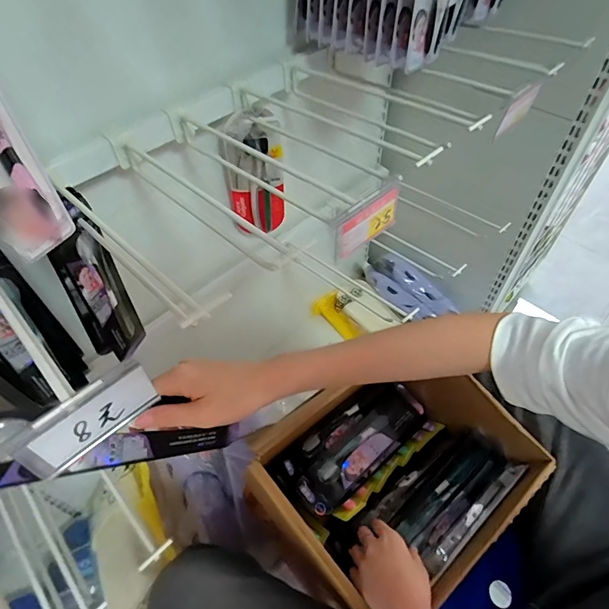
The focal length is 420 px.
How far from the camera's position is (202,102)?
0.548 meters

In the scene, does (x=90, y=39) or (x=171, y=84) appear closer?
(x=90, y=39)

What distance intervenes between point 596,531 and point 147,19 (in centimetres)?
76.1

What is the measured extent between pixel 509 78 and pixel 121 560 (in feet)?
3.100

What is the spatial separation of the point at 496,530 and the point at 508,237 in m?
0.659

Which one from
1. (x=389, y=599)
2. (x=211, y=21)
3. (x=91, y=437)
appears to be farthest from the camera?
(x=211, y=21)

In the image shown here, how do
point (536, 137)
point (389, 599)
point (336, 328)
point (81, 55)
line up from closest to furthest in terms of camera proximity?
point (389, 599) < point (81, 55) < point (536, 137) < point (336, 328)

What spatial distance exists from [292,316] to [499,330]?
2.751ft

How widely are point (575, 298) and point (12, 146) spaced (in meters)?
1.832

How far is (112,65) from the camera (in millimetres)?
469

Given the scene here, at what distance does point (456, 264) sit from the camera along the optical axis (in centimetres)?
104.2

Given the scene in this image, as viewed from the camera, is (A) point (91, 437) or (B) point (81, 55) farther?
(B) point (81, 55)

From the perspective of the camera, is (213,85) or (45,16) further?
(213,85)

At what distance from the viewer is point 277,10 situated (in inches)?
21.17

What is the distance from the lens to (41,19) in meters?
0.406

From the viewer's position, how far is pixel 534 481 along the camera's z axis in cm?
52.9

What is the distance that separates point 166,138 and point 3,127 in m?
0.322

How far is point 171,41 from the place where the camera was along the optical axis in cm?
49.2

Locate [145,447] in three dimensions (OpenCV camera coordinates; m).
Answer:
(-0.133, 0.120, 0.356)

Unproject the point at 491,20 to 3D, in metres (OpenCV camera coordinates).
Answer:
(0.282, -0.429, 0.642)

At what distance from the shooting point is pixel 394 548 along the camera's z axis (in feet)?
1.478

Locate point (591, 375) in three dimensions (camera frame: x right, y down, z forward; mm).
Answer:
(197, 49, 292)

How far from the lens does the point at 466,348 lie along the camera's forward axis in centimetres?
36.5
